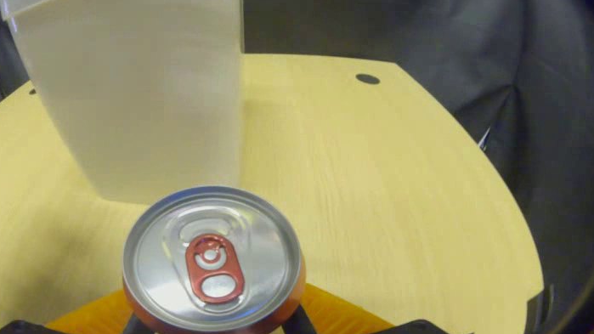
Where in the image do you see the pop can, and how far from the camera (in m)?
(214,265), 0.082 m

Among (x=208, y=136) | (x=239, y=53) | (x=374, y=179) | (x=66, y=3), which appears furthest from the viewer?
(x=374, y=179)

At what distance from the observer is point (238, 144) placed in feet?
0.814

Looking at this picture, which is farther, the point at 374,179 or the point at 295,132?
the point at 295,132

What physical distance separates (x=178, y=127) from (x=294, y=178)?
6.37 inches

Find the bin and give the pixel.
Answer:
[138, 86]

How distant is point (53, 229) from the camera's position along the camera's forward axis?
20.8 centimetres

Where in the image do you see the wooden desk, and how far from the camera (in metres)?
(396,189), 0.326 metres

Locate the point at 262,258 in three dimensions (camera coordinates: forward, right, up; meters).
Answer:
(0.088, -0.010, -0.036)

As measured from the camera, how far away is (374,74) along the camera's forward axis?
586mm

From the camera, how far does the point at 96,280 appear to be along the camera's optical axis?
0.606 feet

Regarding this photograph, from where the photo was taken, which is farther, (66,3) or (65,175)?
(65,175)

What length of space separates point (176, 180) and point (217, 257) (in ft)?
0.617

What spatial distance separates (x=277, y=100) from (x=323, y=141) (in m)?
0.131

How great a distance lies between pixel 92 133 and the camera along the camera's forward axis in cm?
18.6

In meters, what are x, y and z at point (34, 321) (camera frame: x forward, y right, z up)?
(0.122, -0.237, -0.185)

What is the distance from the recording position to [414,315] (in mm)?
207

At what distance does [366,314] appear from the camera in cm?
9.9

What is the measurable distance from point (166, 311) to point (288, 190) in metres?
0.242

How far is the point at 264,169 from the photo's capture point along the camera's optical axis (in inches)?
12.90
